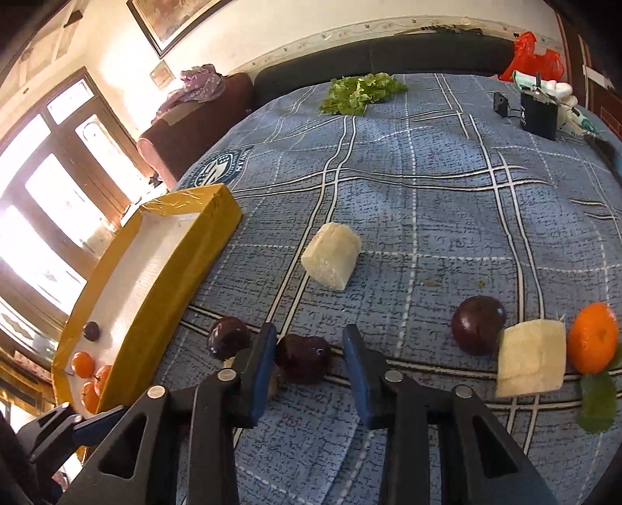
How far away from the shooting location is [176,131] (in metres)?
1.03

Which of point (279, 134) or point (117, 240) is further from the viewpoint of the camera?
point (279, 134)

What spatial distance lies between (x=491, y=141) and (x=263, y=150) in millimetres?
294

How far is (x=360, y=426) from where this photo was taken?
0.312ft

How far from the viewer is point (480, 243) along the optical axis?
12.2 centimetres

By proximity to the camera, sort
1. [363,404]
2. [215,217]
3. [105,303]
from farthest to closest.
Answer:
1. [105,303]
2. [215,217]
3. [363,404]

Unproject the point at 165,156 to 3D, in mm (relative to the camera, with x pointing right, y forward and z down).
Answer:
(-780, 1038, -614)

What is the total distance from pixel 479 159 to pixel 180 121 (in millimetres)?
1446

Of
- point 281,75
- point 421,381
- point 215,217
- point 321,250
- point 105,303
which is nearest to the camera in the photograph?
point 421,381

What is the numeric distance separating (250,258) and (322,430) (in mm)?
142

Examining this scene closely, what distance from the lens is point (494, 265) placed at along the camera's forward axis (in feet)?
0.36

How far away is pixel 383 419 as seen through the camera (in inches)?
2.42

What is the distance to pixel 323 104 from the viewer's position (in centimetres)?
36.9

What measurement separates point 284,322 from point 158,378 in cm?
12.3

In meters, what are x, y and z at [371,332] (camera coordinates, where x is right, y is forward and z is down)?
(0.035, 0.123, 0.035)

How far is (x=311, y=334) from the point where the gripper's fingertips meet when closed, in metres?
0.007

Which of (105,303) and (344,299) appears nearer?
(344,299)

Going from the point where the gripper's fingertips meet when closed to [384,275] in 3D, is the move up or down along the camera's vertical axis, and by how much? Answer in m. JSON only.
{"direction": "up", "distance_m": 0.032}

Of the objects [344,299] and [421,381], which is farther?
[344,299]

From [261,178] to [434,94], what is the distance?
0.33 m

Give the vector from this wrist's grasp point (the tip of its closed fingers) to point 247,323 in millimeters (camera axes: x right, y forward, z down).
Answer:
(-42, 29, 1)

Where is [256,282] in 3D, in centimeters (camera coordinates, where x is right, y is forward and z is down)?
(-3.8, 17.6, 1.1)

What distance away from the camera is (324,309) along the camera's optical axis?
14.3cm

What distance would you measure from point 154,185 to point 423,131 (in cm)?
261.2

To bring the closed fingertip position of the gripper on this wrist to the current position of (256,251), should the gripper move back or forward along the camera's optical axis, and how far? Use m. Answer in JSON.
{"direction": "forward", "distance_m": 0.068}

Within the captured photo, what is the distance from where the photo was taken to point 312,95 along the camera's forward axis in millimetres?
441

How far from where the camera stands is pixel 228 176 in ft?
1.07
